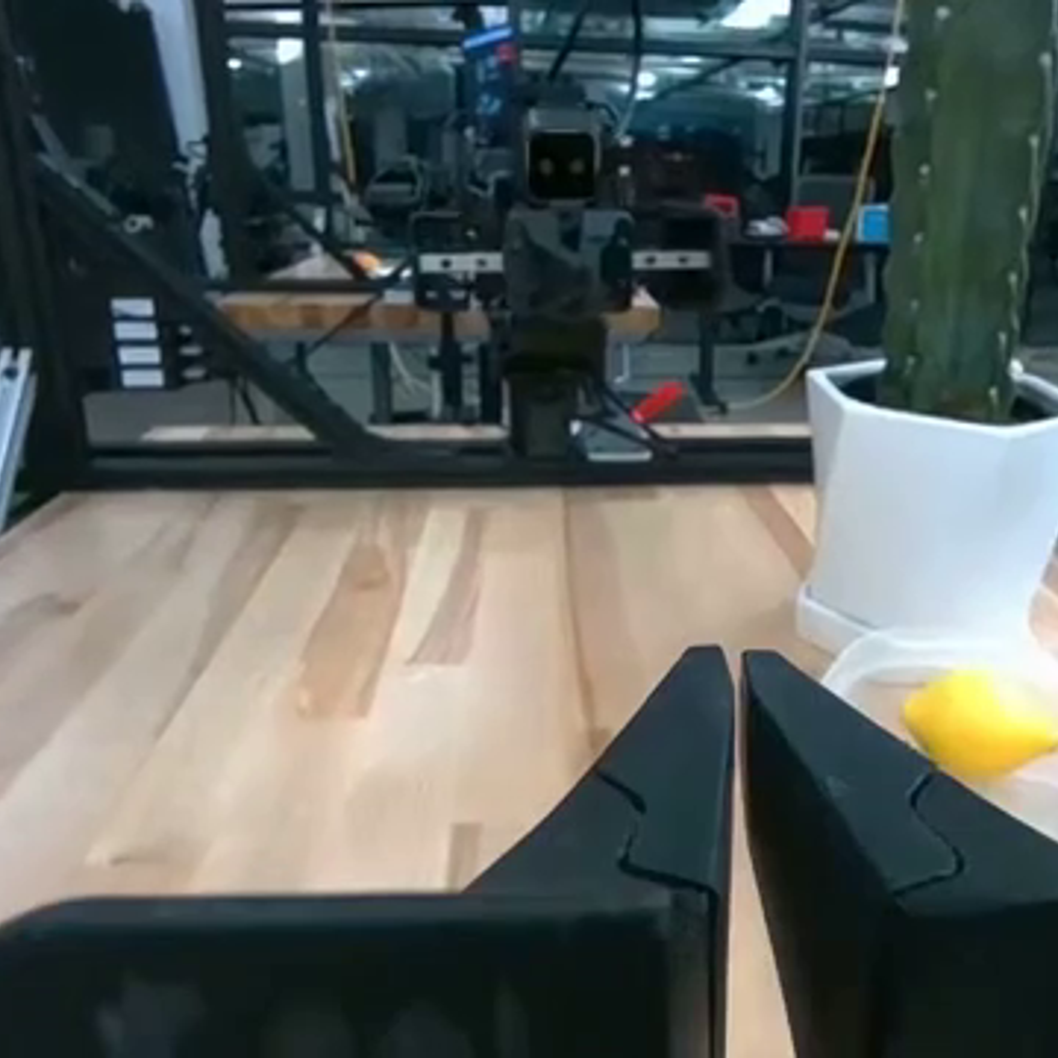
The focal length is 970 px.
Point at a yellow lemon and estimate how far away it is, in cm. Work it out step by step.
Pixel: (980, 724)
Endpoints: (955, 672), (1006, 774)
Apparent size = √((1006 - 955)² + (774 - 672)²) = 114 px
True size ≈ 4.6 cm
Depth = focal length · true size / apparent size = 970 · 4.6 / 114 = 39.1 cm
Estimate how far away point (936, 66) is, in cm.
40.7
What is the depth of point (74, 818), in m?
0.364
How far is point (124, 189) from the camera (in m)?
1.877
